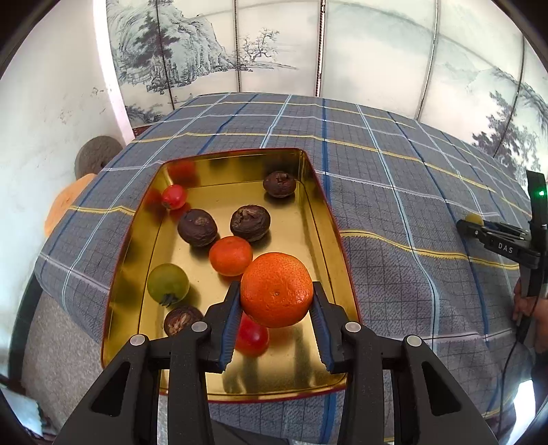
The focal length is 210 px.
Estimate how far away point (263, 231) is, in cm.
19.8
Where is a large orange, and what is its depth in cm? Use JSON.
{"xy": [276, 289], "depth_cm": 9.3}
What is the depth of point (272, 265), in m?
0.099
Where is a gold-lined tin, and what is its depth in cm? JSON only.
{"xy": [310, 171], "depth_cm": 21.3}
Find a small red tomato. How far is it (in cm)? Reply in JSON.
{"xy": [174, 197], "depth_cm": 22.0}
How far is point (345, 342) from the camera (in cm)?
6.8
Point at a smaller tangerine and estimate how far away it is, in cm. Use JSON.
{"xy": [230, 256], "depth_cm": 16.6}
